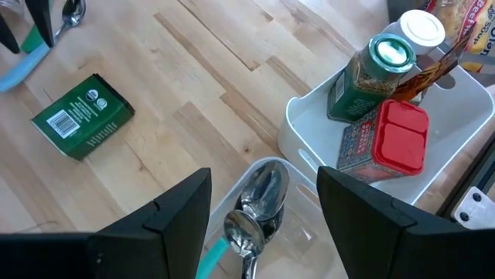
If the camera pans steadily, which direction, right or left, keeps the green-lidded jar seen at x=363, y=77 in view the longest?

right

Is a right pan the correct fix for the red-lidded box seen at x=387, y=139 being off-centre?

yes

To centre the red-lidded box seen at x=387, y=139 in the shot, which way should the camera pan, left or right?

right

